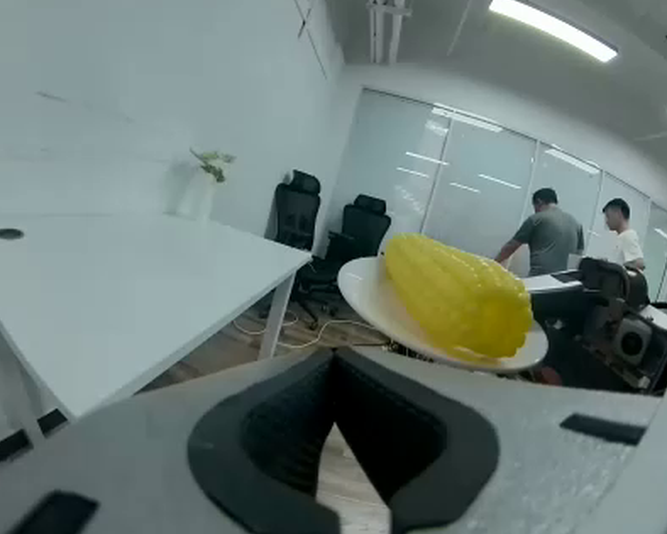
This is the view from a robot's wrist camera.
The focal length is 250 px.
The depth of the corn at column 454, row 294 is 13.5 centimetres.
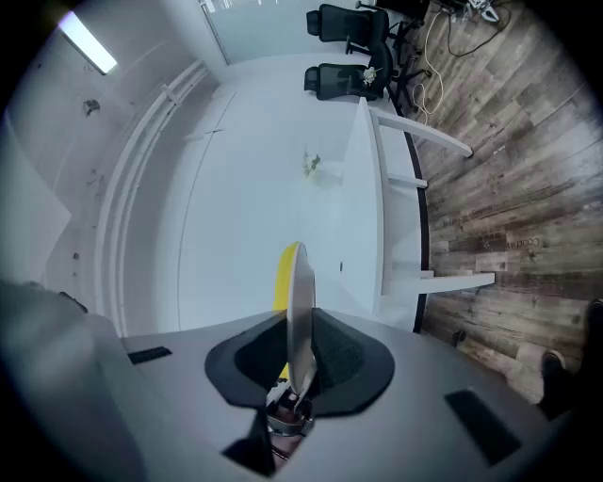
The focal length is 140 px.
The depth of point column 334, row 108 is 122.4 centimetres.
